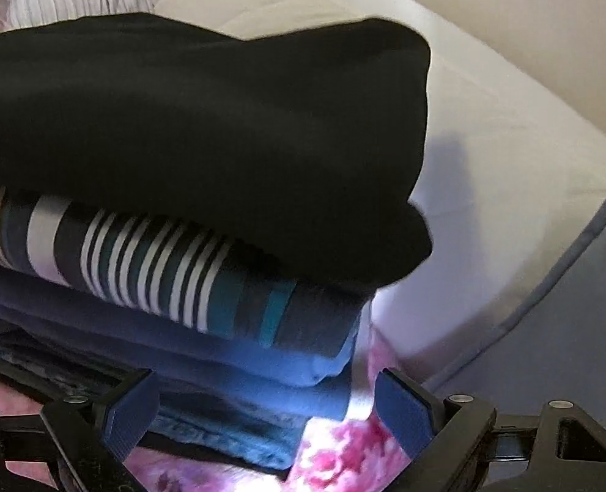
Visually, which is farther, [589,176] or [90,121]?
[589,176]

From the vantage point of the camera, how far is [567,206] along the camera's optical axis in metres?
0.34

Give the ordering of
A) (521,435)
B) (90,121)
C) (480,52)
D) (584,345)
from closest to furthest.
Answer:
(521,435)
(90,121)
(584,345)
(480,52)

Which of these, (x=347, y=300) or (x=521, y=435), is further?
(x=347, y=300)

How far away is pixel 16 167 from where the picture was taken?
175 mm

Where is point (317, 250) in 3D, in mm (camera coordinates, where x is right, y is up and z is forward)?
(5, -2, 164)

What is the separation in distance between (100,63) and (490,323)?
36.5 centimetres

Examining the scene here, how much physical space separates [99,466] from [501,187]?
38.2 centimetres

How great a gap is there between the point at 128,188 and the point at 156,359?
107 millimetres

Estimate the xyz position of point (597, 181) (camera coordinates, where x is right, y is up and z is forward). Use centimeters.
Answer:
(24.9, 5.6, 32.7)

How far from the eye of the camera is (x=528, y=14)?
416 millimetres

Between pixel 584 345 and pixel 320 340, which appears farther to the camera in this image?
pixel 584 345

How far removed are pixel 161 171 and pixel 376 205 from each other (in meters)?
0.08

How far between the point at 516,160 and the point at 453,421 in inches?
13.37

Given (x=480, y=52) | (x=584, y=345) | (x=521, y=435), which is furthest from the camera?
(x=480, y=52)

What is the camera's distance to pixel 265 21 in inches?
20.96

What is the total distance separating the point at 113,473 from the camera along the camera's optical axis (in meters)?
0.06

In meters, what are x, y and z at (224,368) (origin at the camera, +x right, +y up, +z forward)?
(-0.040, -0.062, 0.226)

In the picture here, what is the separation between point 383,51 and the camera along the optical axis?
24.5cm

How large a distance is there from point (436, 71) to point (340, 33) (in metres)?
0.20

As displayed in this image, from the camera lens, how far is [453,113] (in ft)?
1.30

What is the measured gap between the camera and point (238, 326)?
0.18 metres

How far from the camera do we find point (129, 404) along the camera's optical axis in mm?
95
